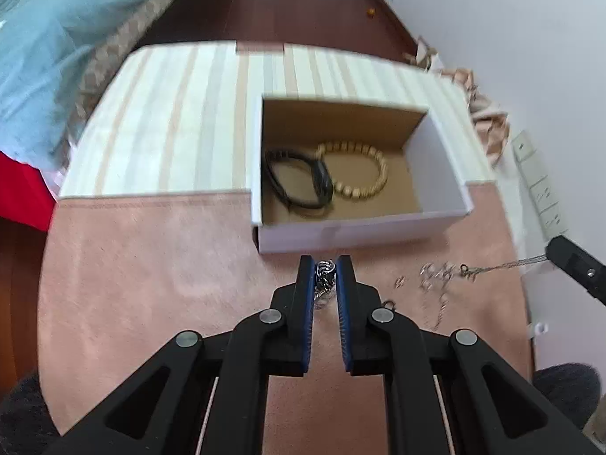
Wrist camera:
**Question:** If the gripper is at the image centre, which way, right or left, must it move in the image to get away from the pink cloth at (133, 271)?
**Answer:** right

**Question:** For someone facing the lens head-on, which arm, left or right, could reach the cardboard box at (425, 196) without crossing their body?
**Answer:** left

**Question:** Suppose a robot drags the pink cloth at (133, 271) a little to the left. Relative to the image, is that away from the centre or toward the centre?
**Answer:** away from the centre

